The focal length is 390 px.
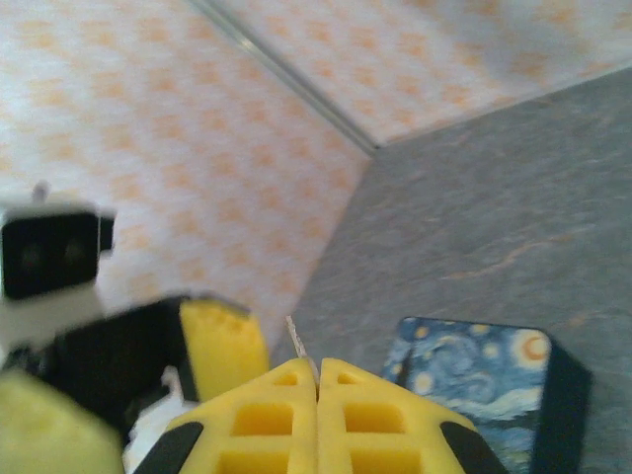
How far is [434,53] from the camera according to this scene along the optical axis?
65.4 centimetres

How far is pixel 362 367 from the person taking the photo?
1.846 feet

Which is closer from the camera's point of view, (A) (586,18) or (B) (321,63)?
(A) (586,18)

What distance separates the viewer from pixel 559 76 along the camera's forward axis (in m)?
0.57

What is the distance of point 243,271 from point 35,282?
666 millimetres

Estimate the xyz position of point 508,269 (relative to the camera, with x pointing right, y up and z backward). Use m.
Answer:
(0.225, -0.042, -0.461)

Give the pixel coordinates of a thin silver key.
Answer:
(296, 341)

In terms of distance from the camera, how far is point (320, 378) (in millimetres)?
80

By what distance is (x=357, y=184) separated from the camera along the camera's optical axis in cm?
97.3

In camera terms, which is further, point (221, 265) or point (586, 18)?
point (221, 265)

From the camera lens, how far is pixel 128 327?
0.20 meters

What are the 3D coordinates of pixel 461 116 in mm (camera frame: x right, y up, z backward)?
(266, 221, -723)

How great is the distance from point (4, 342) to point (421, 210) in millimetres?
585

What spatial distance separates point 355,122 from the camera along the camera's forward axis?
0.94 metres

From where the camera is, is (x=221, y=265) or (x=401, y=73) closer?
(x=401, y=73)

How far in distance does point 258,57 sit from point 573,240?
0.70 meters

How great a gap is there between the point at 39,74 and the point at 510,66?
77.2 cm

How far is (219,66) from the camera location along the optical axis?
0.80 meters
